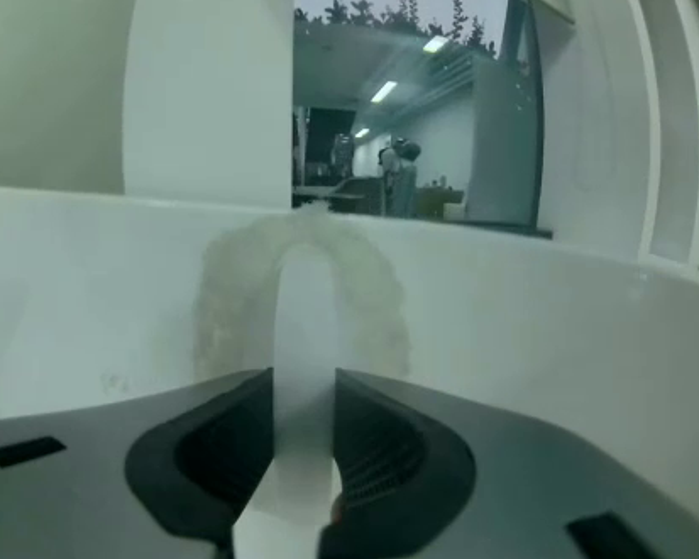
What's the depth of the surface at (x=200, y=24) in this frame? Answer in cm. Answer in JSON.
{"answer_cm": 18.0}
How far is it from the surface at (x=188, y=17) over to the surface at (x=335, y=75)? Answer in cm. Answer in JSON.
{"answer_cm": 55.7}
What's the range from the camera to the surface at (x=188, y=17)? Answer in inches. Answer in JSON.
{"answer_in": 6.8}
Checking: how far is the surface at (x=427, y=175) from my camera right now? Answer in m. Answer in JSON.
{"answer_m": 0.657}
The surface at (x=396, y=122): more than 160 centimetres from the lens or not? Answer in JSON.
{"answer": false}
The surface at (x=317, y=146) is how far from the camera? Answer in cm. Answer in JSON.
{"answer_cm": 62.8}
